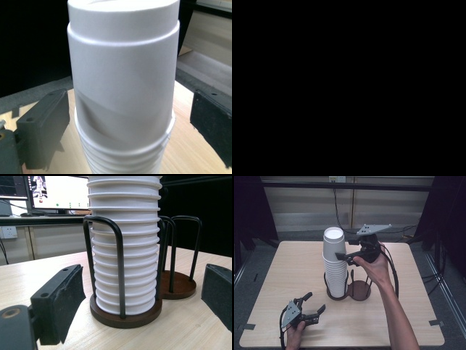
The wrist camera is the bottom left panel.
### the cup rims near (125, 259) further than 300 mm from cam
No.

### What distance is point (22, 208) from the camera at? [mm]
1626

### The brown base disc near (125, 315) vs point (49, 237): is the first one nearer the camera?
Yes.

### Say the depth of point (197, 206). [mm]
1039

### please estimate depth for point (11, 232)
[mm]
1267

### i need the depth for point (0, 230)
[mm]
1220

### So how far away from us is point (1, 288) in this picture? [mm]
307

